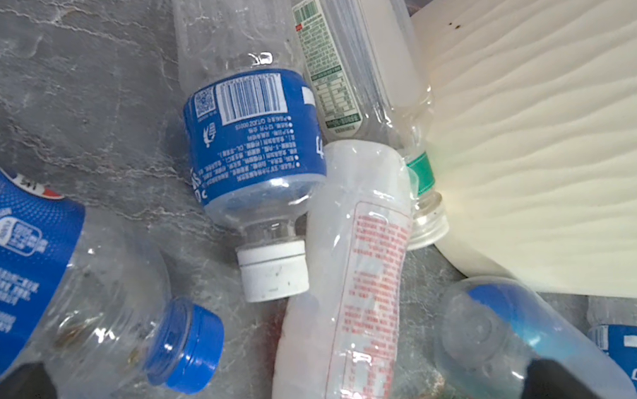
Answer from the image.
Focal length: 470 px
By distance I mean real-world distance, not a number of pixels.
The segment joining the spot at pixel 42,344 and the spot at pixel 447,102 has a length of 23.6 centimetres.
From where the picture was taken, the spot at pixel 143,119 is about 23.0 centimetres away.
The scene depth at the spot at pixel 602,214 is 24.9 centimetres.
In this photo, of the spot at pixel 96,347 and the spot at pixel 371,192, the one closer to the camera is the spot at pixel 96,347.
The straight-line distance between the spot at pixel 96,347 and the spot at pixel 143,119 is 11.0 centimetres.
